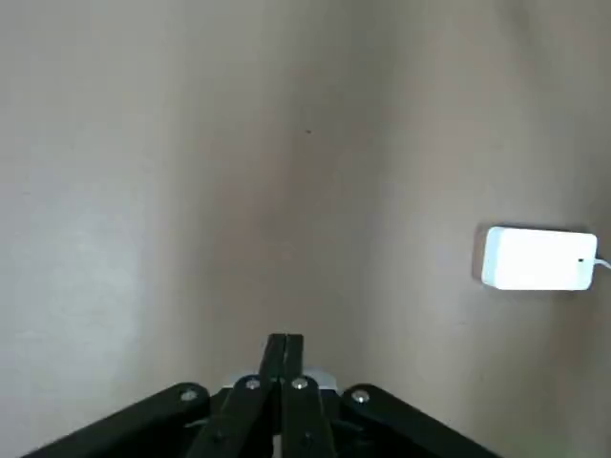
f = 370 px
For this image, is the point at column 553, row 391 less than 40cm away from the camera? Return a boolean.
False
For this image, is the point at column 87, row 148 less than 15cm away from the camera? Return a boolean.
False
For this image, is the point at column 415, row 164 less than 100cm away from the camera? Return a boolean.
True
